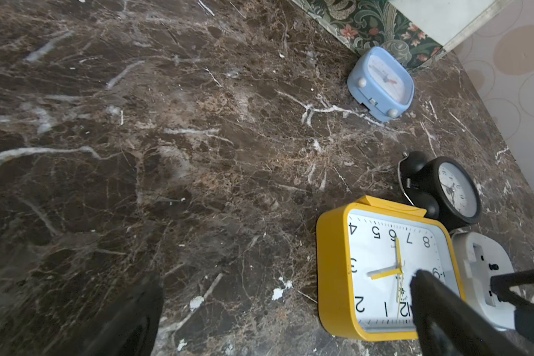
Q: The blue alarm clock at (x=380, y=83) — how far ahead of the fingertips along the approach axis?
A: 0.277m or so.
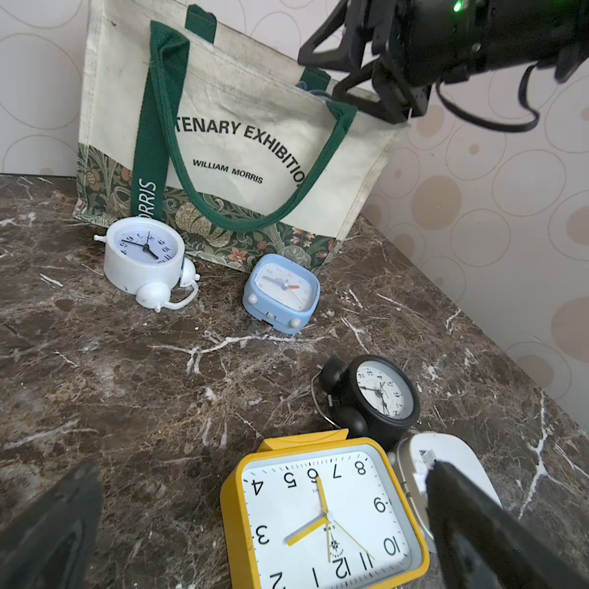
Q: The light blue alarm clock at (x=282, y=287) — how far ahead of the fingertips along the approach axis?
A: 0.321m or so.
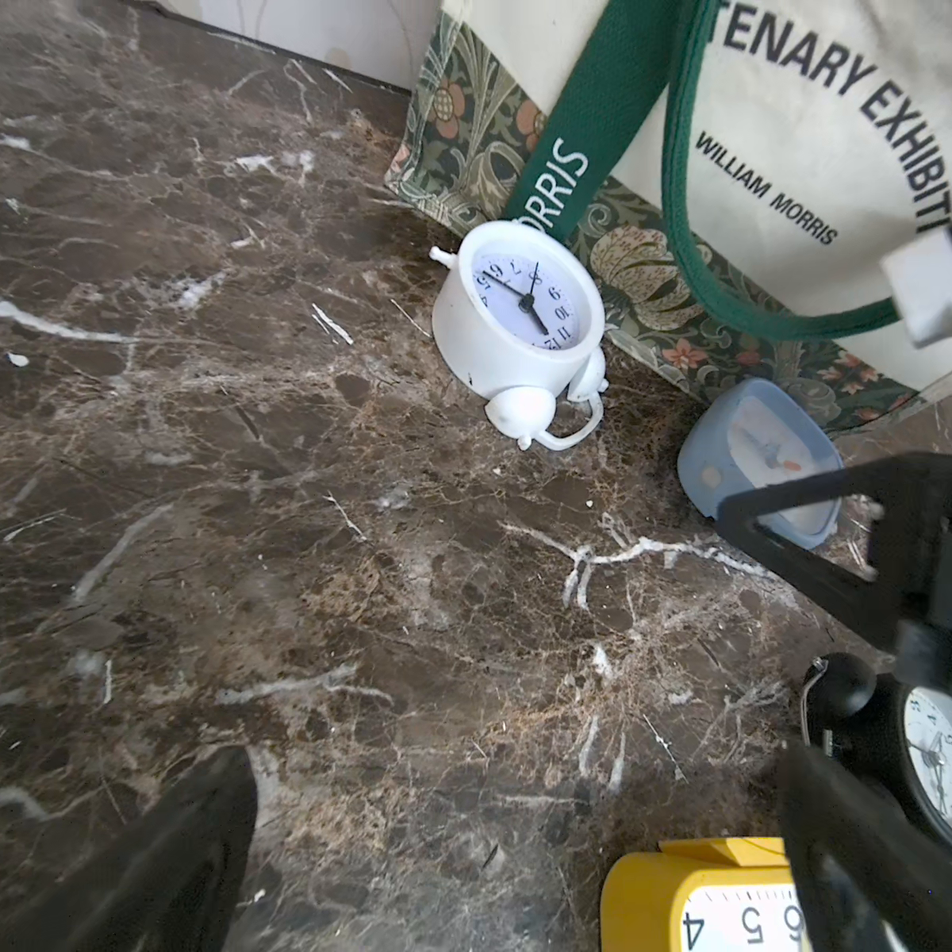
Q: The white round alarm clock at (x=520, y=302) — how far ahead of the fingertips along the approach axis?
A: 0.232m or so.
